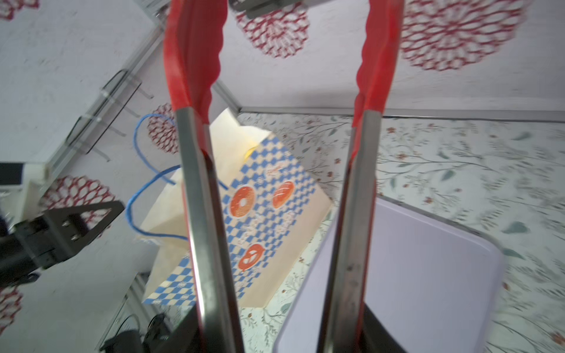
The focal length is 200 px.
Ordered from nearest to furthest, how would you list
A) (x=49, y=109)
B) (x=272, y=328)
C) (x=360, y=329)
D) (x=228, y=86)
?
(x=360, y=329)
(x=272, y=328)
(x=49, y=109)
(x=228, y=86)

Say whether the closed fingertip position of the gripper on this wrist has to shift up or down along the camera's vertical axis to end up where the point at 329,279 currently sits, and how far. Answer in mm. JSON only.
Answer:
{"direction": "up", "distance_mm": 18}

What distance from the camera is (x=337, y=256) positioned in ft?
0.208

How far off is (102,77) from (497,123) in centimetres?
96.6

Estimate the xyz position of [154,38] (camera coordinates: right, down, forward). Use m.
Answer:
(-0.395, -0.391, 0.619)

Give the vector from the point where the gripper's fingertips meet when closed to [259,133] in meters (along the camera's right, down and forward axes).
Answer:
(-0.032, -0.105, 0.211)

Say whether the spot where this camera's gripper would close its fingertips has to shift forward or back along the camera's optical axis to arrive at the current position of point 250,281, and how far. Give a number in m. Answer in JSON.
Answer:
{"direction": "forward", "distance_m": 0.284}

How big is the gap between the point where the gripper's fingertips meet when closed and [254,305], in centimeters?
40.1

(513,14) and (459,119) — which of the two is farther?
(459,119)

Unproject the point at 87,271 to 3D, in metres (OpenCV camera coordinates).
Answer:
(-0.604, 0.294, 0.616)

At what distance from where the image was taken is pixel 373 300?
0.361 metres

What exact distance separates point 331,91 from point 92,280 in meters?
0.936

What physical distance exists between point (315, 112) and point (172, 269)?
55.3 cm

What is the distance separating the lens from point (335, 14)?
1.337ft

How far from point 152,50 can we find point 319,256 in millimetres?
749

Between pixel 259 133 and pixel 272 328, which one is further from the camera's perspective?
pixel 272 328

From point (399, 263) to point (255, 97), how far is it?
698 mm

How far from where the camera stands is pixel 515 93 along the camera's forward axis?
15.23 inches

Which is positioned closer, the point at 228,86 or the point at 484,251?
the point at 484,251

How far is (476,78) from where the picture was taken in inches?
15.55

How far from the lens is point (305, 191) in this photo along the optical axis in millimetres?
383

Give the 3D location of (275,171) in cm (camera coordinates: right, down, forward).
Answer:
(-0.8, 0.0, 31.8)

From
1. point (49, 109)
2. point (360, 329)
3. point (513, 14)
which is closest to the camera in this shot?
point (360, 329)

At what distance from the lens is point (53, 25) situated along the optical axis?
478 mm

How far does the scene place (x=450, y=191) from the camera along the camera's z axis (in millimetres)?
380

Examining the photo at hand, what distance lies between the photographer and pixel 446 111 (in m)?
0.464

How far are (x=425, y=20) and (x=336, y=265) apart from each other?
468 millimetres
